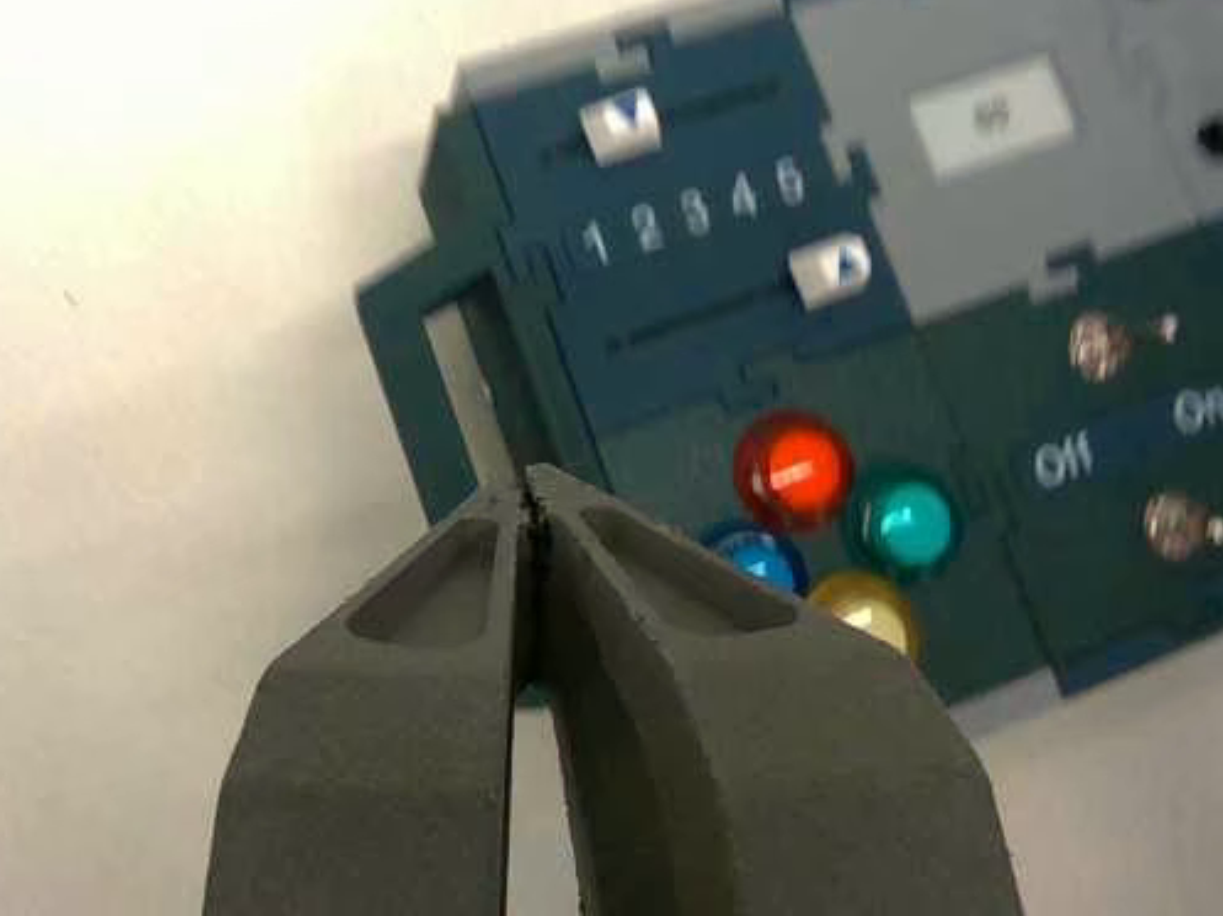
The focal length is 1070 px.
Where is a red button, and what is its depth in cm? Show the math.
Location: (793, 466)
Endpoints: (734, 470), (850, 470)
Span in pixels = 850 - 734 = 116 px
Real span ≈ 3.0 cm
Distance = focal length · real span / span in pixels = 1070 · 3.0 / 116 = 27.7 cm
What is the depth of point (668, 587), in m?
0.099
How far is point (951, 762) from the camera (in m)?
0.071
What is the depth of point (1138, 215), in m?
0.314
